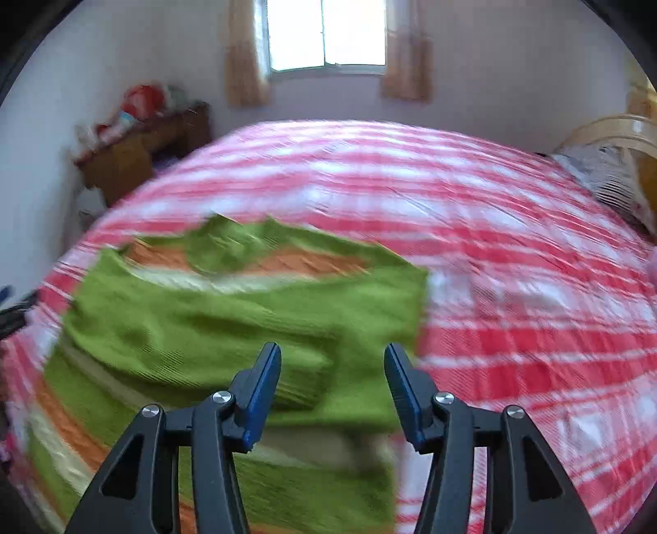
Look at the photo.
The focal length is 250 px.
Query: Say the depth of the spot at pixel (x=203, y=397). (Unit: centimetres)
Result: 15.2 centimetres.
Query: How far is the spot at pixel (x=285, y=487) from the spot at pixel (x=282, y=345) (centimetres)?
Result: 9.9 centimetres.
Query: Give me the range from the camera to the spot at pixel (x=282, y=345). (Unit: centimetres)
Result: 17.5 centimetres.
